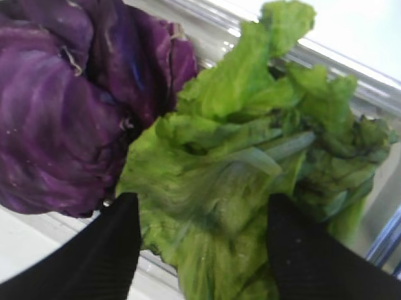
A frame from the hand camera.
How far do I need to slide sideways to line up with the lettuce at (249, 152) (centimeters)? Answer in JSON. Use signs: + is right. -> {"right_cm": 1.5}
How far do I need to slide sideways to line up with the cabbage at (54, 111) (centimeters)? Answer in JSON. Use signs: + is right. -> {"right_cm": -5.5}
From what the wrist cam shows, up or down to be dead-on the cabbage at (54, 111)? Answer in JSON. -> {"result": "up"}
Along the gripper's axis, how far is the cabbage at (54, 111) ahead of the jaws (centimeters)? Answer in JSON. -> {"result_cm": 1.8}
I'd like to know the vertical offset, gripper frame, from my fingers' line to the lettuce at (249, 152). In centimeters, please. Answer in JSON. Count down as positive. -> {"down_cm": -2.7}
